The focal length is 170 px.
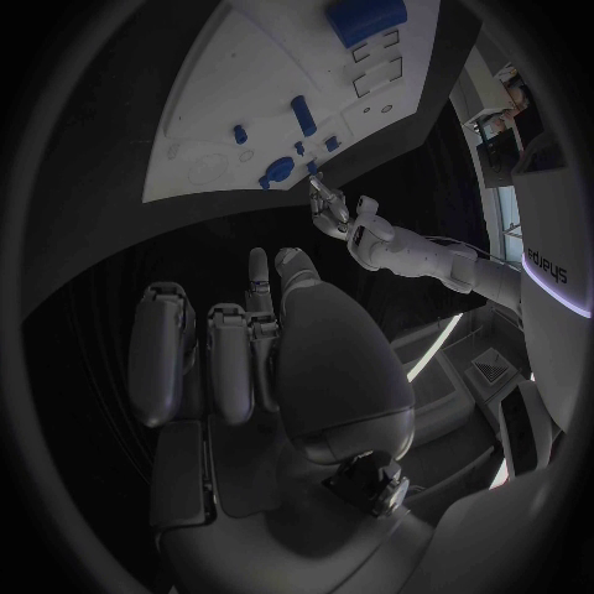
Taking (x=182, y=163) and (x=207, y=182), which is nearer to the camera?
(x=182, y=163)

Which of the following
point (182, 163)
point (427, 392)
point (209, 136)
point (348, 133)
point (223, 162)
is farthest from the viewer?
point (427, 392)

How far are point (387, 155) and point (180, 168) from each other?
67.3cm

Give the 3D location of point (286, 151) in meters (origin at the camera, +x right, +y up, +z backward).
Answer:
(-0.012, 0.214, -0.262)

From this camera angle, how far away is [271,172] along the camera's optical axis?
0.949 feet

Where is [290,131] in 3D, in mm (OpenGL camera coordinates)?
(-5, 204, -209)

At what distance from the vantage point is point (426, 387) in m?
1.686

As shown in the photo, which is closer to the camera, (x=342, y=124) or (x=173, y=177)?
(x=173, y=177)

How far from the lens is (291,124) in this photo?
0.573 ft

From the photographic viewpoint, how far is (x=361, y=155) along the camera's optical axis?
422 mm

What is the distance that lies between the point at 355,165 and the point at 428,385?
2413mm

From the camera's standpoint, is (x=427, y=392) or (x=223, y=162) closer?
(x=223, y=162)

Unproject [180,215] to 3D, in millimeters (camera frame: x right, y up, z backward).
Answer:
(-226, 129, -271)

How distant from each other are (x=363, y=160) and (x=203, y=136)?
20.95 inches

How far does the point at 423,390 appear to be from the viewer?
1689mm

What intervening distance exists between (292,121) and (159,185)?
18.8 centimetres

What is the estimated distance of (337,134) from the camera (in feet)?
0.819

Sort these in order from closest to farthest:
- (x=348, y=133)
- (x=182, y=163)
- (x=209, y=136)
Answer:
(x=209, y=136) → (x=182, y=163) → (x=348, y=133)

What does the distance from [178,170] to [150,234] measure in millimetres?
168

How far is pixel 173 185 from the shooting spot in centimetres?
17.8

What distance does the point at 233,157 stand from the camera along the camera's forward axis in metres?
0.206

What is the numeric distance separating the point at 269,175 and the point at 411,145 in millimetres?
573

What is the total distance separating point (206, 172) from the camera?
200 millimetres
